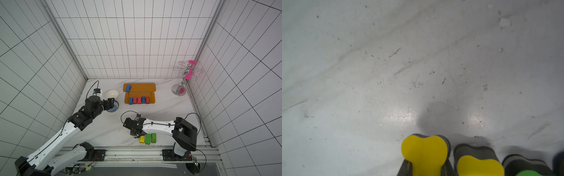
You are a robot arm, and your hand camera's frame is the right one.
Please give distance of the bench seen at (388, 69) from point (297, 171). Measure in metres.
My estimate is 0.185 metres.
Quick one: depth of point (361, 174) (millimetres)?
146 millimetres, roughly.
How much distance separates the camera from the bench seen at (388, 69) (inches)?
About 4.6 inches.
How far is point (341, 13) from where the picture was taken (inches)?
Approximately 4.6 inches.
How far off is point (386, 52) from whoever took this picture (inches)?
It's roughly 4.5 inches from the lens.
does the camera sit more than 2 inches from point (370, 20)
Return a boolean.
True
